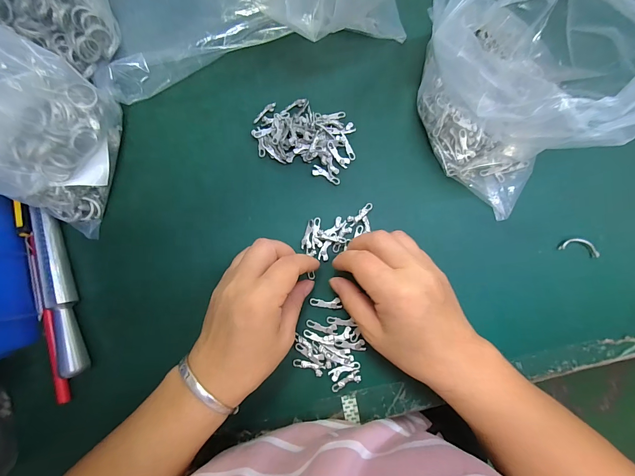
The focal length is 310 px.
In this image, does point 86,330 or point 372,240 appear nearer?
point 372,240

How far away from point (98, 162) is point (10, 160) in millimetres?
55

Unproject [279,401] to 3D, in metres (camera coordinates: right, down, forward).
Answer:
(-0.033, 0.144, 0.272)

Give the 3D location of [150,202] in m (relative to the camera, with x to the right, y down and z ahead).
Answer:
(-0.155, -0.032, 0.285)

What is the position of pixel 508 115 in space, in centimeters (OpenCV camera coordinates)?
(12.7, -8.1, 20.4)

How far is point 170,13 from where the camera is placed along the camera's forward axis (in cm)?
30.2

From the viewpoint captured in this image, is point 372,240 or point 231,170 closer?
point 372,240

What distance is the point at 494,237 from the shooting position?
289mm

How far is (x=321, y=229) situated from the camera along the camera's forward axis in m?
0.28

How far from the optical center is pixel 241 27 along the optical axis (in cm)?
30.6

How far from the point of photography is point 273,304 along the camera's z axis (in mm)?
216

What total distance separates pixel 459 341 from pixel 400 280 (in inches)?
2.37

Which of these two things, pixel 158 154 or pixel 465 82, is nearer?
pixel 465 82

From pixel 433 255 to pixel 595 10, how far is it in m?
0.21

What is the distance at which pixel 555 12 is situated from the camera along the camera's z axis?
0.24 meters

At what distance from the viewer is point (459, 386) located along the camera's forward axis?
212 mm

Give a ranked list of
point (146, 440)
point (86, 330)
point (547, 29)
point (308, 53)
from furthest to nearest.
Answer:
point (308, 53) → point (86, 330) → point (547, 29) → point (146, 440)

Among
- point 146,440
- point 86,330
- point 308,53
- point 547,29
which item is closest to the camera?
point 146,440

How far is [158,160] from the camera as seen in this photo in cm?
29.1

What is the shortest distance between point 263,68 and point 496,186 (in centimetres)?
25.4

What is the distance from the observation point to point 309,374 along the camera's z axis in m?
0.27

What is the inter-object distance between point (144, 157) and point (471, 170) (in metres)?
0.31

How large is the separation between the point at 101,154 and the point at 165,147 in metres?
0.05
